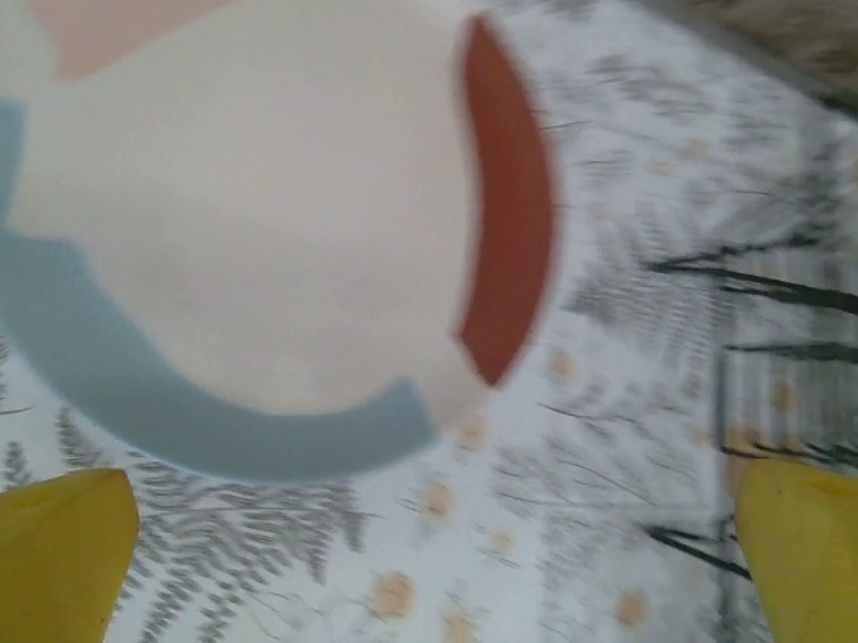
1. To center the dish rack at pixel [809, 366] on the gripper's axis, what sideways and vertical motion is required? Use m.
right by 0.262 m and down by 0.160 m
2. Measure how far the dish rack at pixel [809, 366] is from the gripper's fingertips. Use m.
about 0.408 m
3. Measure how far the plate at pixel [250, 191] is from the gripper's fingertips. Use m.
about 0.184 m
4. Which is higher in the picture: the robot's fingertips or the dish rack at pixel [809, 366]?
the dish rack at pixel [809, 366]
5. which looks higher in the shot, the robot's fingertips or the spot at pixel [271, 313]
the spot at pixel [271, 313]
